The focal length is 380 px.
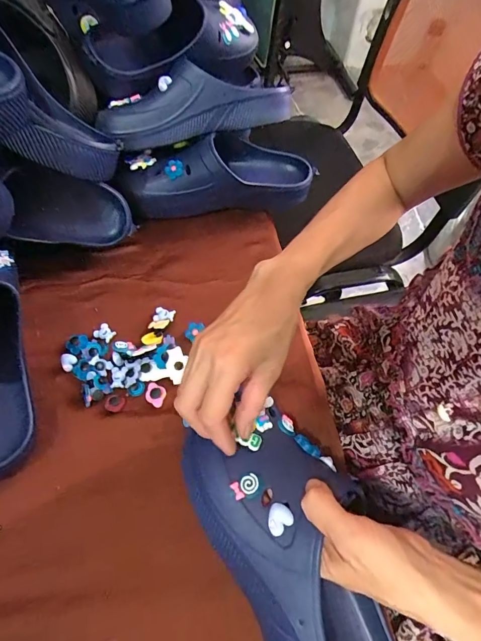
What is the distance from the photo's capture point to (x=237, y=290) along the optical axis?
0.506 meters

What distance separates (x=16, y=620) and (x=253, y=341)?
31.8 cm

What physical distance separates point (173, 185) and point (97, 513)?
15.92 inches

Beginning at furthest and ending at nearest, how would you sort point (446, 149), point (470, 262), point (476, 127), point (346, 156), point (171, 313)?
point (346, 156) > point (171, 313) > point (446, 149) > point (476, 127) > point (470, 262)

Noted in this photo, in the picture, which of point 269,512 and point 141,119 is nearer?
point 269,512

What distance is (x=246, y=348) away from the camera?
26.9cm

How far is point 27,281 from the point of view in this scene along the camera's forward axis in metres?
0.489

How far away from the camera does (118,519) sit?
366 mm

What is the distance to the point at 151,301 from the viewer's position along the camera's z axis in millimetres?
486

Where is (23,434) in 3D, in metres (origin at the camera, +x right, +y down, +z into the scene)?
(-0.208, 0.109, 0.364)

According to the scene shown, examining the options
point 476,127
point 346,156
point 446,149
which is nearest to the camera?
point 476,127

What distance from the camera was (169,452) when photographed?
395 millimetres

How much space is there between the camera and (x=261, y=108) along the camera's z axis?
0.507 meters

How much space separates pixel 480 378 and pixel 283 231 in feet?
2.608

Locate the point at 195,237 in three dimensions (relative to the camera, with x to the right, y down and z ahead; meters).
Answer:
(-0.063, -0.116, 0.533)

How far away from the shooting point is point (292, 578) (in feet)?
0.827

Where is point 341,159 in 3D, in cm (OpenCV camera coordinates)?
(27.8, -44.3, 104.2)

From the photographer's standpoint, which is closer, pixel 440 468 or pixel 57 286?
pixel 440 468

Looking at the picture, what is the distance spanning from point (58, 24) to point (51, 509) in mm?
545

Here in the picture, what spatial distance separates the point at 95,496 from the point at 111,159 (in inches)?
14.18

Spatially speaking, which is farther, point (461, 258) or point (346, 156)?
point (346, 156)

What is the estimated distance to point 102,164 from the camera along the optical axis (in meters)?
0.426

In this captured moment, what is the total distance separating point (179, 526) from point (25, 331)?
0.281 meters
